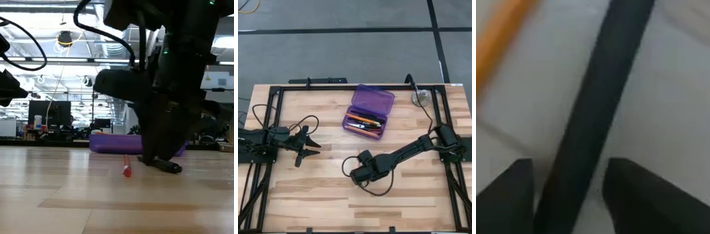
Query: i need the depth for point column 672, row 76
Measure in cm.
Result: 9.9 cm
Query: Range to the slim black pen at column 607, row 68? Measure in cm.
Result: 9.4 cm
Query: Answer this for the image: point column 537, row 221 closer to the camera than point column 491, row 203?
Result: No
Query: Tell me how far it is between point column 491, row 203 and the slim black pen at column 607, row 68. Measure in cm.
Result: 3.7 cm
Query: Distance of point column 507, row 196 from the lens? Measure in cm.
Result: 8.2 cm
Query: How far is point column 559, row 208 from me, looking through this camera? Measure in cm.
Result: 9.8 cm
